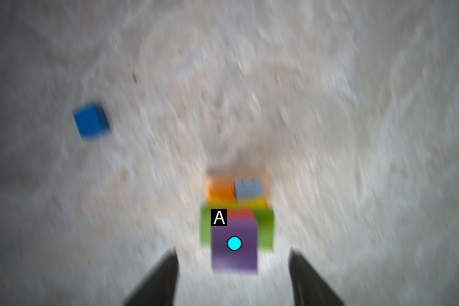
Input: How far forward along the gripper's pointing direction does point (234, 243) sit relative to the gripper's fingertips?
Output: 1.9 cm
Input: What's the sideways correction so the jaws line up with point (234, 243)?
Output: right: 0.2 cm
